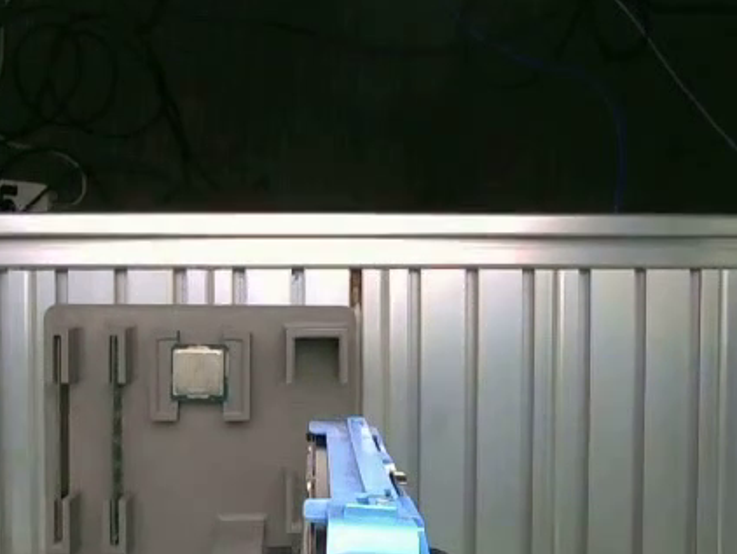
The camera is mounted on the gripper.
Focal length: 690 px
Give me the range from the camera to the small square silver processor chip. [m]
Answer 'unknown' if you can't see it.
0.441 meters.
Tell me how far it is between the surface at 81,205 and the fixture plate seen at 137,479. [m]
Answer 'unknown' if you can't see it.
0.940 meters.
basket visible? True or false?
False.
